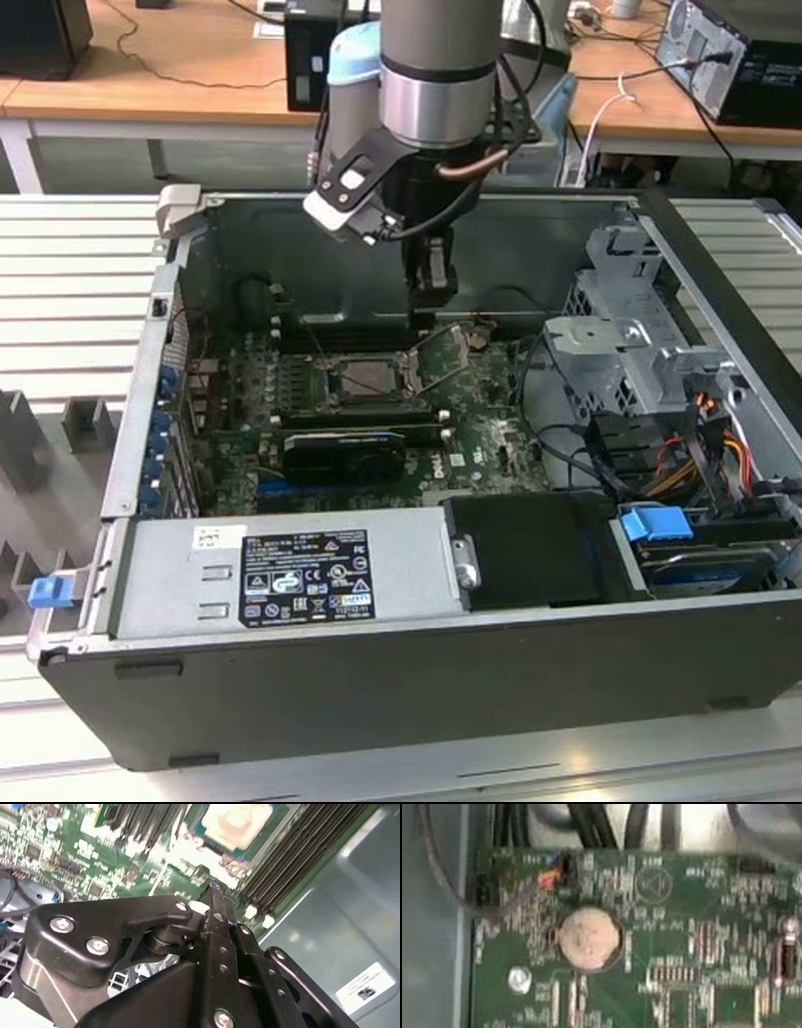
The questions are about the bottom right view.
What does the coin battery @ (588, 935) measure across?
2.1 centimeters
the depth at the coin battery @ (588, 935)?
22.4 centimeters
